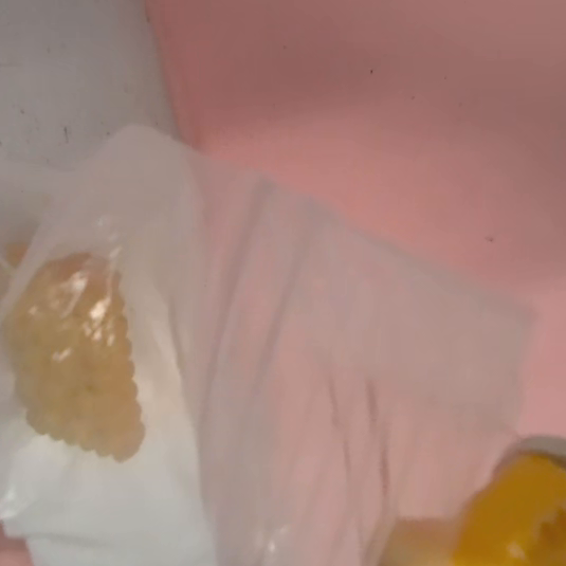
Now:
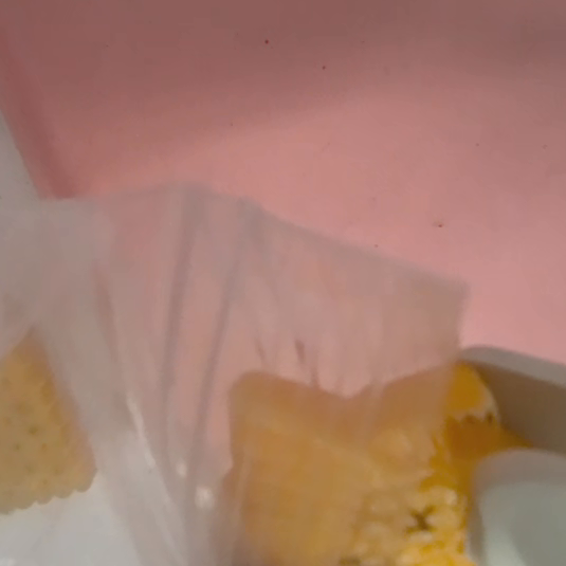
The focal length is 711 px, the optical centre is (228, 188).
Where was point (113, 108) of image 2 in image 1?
[248, 117]
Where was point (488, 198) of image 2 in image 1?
[531, 221]
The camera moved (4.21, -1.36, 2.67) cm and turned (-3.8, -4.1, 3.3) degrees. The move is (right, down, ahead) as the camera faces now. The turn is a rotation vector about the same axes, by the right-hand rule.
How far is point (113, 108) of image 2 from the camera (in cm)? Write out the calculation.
In image 1: (248, 117)
Lens distortion: small
With the camera's turn undone = (248, 117) rotated by (3.8, 4.1, -3.3) degrees = (294, 66)
Shift in x = 294 - 113 = 181 px
Pixels from centre = 294 - 228 = 66 px
Depth = (focal length * move right - pixels from centre * move ahead) / shift = (711 * 4.21 - 66 * 2.67) / 181 = (2993.31 - 176.22) / 181 = 2817.09 / 181 = 15.6 cm
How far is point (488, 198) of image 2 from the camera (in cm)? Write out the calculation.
In image 1: (531, 221)
Lens distortion: small
With the camera's turn undone = (531, 221) rotated by (3.8, 4.1, -3.3) degrees = (593, 155)
Shift in x = 593 - 488 = 105 px
Pixels from centre = 593 - 228 = 365 px
Depth = (focal length * move right - pixels from centre * move ahead) / shift = (711 * 4.21 - 365 * 2.67) / 105 = (2993.31 - 974.55) / 105 = 2018.76 / 105 = 19.2 cm
